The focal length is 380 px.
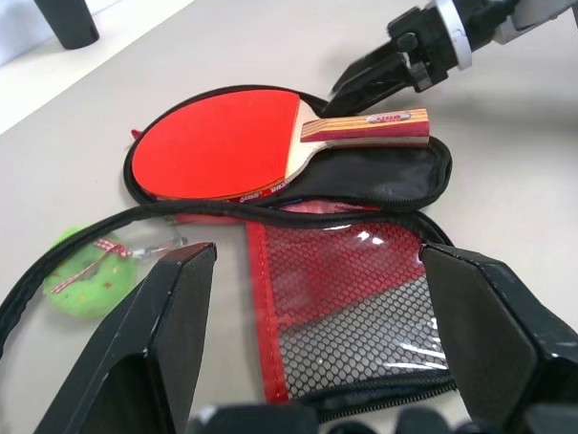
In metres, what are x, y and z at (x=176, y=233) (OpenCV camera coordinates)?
(-0.070, 0.011, 0.234)

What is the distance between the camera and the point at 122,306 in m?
0.068

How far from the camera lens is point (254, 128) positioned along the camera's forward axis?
286 mm

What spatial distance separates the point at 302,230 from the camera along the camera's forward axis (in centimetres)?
22.4

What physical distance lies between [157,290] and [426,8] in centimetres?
27.0

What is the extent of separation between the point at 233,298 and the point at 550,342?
0.161 metres

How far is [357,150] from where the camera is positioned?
0.268 m

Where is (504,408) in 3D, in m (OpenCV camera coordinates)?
(0.039, 0.034, 0.066)

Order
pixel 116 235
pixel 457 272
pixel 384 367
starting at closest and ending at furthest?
pixel 457 272
pixel 384 367
pixel 116 235

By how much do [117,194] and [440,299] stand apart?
0.245m

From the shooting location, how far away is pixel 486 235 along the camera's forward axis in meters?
0.226

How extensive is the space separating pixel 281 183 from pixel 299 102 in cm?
9.4

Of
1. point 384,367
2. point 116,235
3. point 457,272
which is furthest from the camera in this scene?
point 116,235

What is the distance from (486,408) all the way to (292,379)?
0.339 feet

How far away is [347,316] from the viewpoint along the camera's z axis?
18.0 centimetres

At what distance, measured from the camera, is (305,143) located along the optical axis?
26.7cm

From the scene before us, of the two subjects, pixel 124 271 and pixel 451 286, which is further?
pixel 124 271

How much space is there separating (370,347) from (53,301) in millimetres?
168

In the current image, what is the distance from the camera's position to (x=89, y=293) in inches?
7.84

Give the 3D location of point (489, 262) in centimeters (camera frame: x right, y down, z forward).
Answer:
(4.2, 1.0, 7.9)

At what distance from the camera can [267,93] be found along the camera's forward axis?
0.318 metres

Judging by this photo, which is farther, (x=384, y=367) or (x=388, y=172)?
(x=388, y=172)

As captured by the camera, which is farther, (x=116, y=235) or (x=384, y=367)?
(x=116, y=235)
